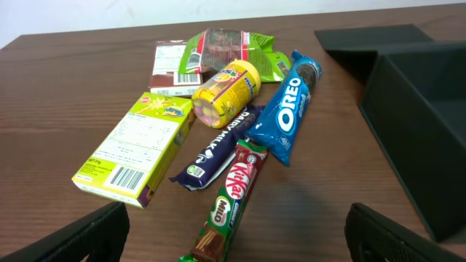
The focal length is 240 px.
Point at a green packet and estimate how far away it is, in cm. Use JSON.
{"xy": [220, 46], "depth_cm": 39.6}
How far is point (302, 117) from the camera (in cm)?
28.5
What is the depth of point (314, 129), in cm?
29.9
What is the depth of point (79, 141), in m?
0.312
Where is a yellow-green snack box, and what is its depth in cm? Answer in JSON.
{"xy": [120, 174], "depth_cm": 23.9}
